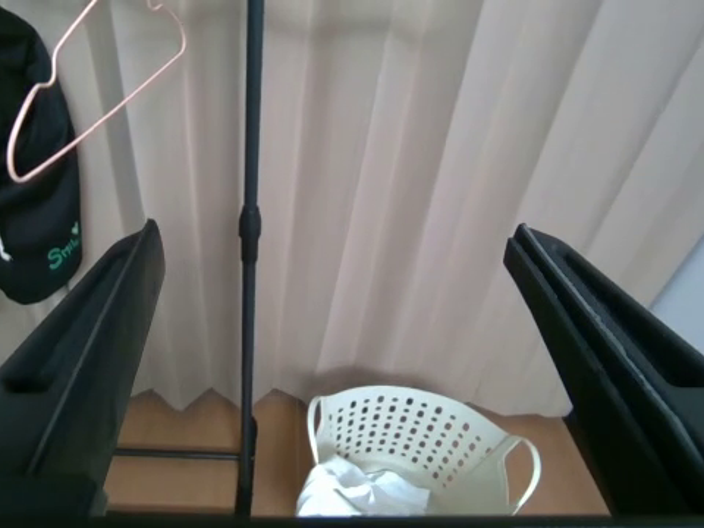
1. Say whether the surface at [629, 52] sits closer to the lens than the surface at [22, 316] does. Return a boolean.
True
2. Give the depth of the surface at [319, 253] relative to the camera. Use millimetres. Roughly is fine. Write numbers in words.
One thousand sixty-seven millimetres
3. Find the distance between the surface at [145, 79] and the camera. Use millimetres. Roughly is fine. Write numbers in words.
Seven hundred sixty-eight millimetres
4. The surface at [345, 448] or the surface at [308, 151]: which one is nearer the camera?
The surface at [308, 151]
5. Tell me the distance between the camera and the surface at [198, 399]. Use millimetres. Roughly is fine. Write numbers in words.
One thousand three hundred fifty-two millimetres
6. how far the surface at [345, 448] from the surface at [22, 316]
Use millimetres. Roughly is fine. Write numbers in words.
Eight hundred fifty millimetres
